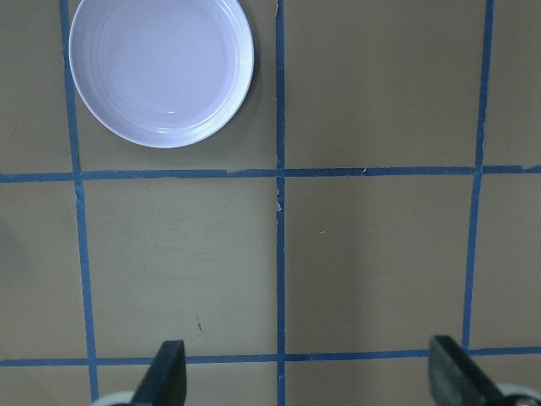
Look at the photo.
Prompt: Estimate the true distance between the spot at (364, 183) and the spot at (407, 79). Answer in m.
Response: 0.131 metres

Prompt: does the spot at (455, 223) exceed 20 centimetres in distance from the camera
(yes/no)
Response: yes

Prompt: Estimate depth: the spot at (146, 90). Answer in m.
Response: 0.463 metres

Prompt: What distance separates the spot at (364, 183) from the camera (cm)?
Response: 48.7 centimetres

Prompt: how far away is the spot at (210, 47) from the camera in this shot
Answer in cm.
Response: 45.8 centimetres

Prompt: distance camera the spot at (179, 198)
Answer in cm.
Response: 48.7 centimetres

